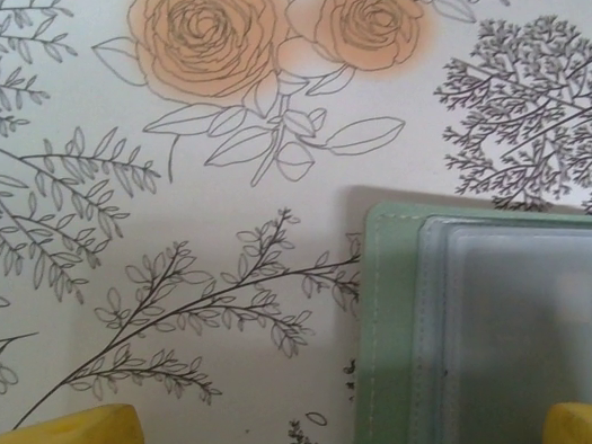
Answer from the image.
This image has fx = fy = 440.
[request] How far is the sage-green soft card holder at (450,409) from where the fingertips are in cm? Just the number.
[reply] 2.4
